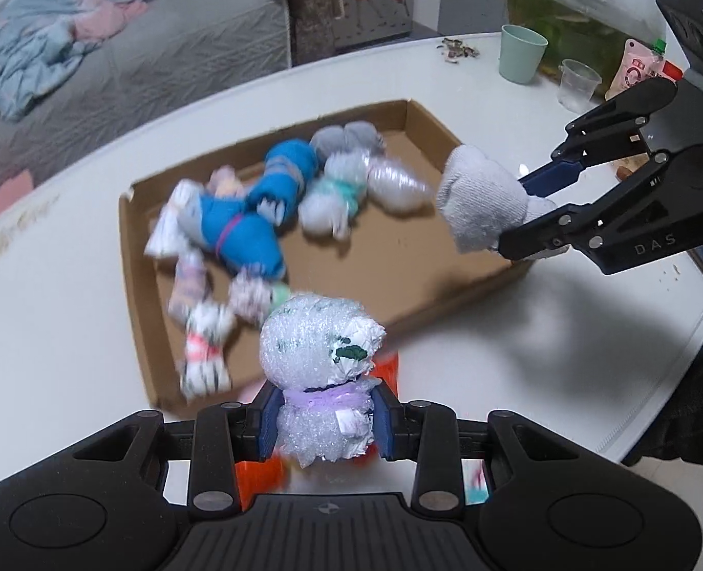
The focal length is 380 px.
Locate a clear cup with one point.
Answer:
[578, 85]

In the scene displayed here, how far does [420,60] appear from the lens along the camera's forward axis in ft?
1.625

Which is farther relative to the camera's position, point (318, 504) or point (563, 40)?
point (563, 40)

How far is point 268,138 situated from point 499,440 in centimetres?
33.4

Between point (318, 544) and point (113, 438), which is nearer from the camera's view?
point (318, 544)

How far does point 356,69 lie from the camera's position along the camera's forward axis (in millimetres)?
475

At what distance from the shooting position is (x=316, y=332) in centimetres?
12.9

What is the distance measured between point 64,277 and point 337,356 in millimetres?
335

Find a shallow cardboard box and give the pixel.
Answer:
[406, 108]

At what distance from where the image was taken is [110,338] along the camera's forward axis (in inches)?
10.74

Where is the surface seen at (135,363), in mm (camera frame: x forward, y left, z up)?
(264, 174, -62)

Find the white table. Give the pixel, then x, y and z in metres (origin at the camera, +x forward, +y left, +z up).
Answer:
[48,312], at (0.281, 0.296, -0.023)

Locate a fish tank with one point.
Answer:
[570, 11]

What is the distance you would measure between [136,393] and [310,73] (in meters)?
0.457

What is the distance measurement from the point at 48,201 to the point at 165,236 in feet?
0.812

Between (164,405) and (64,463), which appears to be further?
(164,405)

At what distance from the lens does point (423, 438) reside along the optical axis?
86 millimetres

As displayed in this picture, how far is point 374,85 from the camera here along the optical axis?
1.477ft

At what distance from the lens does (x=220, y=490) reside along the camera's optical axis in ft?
0.201

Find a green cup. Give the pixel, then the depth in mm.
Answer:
(522, 51), 430 mm

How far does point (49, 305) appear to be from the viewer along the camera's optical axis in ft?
0.934

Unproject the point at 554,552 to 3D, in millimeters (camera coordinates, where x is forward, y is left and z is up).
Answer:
(41, -32, -40)
